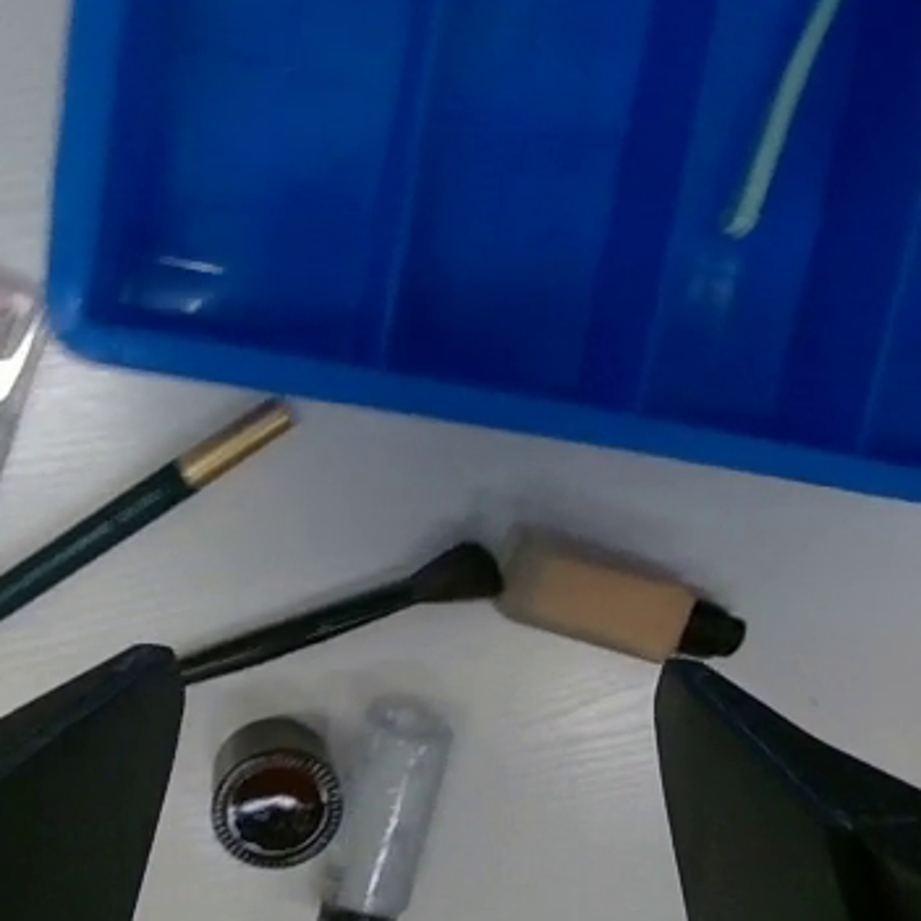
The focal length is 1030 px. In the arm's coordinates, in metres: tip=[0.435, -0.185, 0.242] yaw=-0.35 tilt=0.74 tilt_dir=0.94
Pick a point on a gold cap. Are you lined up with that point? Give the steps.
Gold cap: pixel (270, 419)
Going straight down, the gripper lands at: (285, 495)
Offset right in the image ≈ -0.005 m
Offset up in the image ≈ 0.027 m
Image right, in the arm's axes = (cos(yaw), sin(yaw)) = (cos(-0.35), sin(-0.35)) = (0.939, -0.343)
Image up, in the arm's axes = (-sin(yaw), cos(yaw)) = (0.343, 0.939)
Move = offset right · image right + offset up · image up = -0.005 · (0.939, -0.343) + 0.027 · (0.343, 0.939) = (0.005, 0.027) m
New position = tip + move = (0.435, -0.185) + (0.005, 0.027) = (0.440, -0.158) m
Length of the move = √(0.005² + 0.027²) = 0.027 m
Lined up (within 0.02 m)? 0.027 ≥ 0.02, so no
